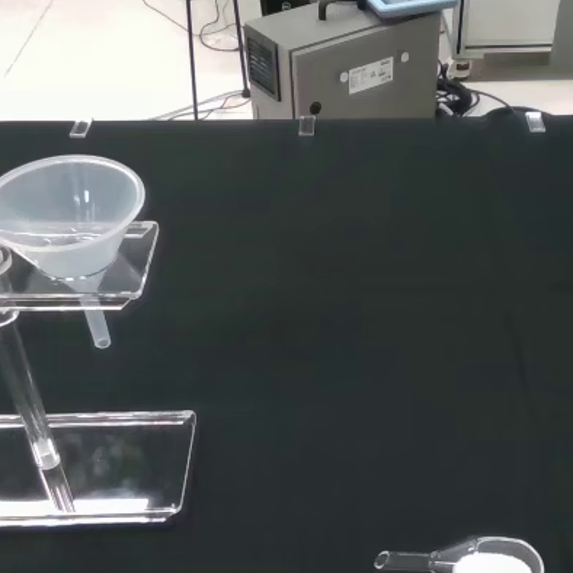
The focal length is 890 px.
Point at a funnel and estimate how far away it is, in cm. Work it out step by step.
Location: (61, 214)
Opposite edges: (30, 262), (85, 156)
Size in the image = √((85 − 30)² + (262 − 156)²) = 119 px
Actual size ≈ 7.2 cm
Distance = focal length × actual size ÷ size in the image = 890 × 7.2 ÷ 119 = 53.8 cm
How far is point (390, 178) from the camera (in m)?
0.945
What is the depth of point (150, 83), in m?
2.438
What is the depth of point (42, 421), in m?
0.611
